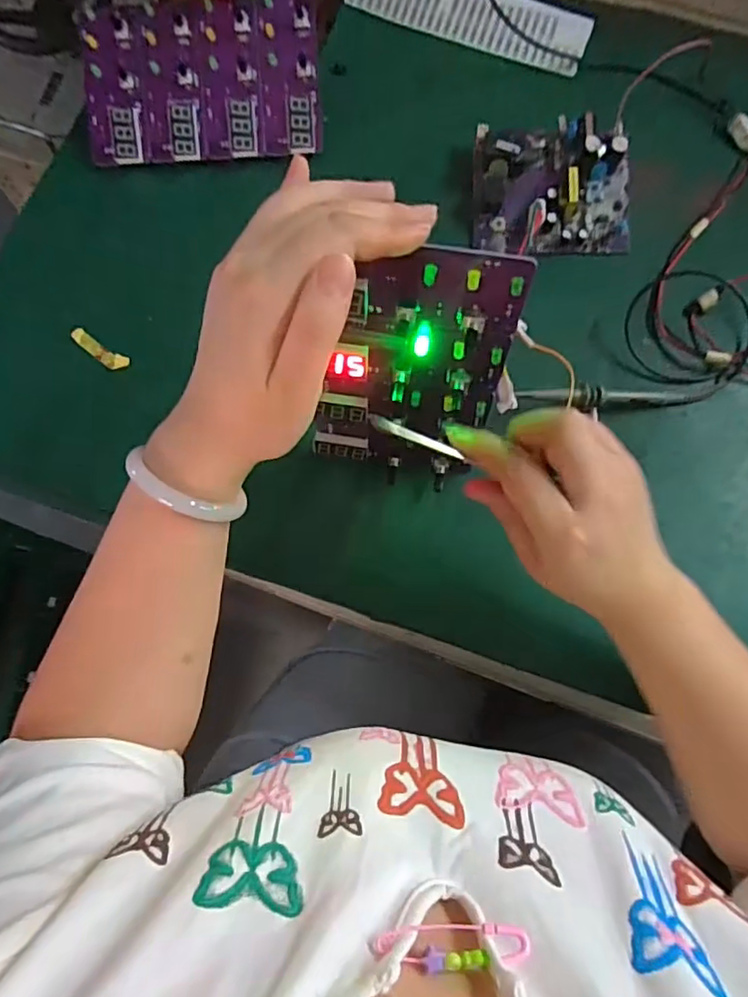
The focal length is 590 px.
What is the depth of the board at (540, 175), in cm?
45.8
